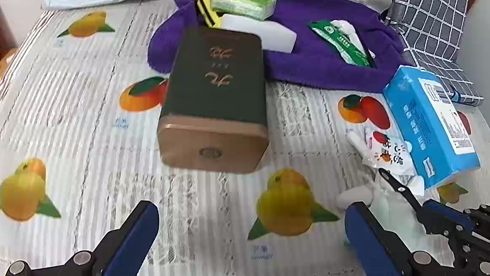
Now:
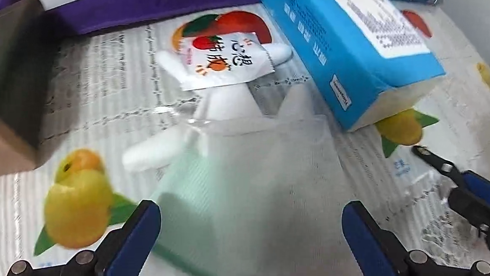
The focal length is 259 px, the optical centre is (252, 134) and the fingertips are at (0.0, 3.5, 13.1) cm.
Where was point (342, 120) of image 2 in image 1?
[424, 183]
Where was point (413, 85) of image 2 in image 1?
[464, 170]
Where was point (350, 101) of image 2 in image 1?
[434, 173]
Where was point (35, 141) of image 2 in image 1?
[262, 154]
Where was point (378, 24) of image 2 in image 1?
[454, 132]
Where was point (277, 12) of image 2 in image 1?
[395, 106]
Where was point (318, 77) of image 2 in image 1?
[416, 155]
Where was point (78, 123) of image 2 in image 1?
[283, 149]
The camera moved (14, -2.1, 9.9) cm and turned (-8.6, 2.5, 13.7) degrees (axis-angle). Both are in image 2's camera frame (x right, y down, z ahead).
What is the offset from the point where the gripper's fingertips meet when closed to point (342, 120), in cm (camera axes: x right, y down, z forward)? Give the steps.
Same point in image 1: (424, 183)
Lens distortion: too large to triangulate
Depth by eye ≈ 17.3 cm
Right of the camera ≈ 6.3 cm
Down from the camera ≈ -0.9 cm
Offset = (right, down, depth) - fingertips = (6.3, -0.9, 17.3) - (0.0, 3.5, 13.1) = (6.3, -4.4, 4.2) cm
Between the fingers? no
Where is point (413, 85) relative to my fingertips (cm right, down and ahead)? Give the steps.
Same point in image 1: (464, 170)
Lens distortion: too large to triangulate
Depth by eye ≈ 14.0 cm
Right of the camera ≈ 10.3 cm
Down from the camera ≈ -3.1 cm
Offset = (right, down, depth) - fingertips = (10.3, -3.1, 14.0) - (0.0, 3.5, 13.1) = (10.3, -6.6, 0.9) cm
Between the fingers? no
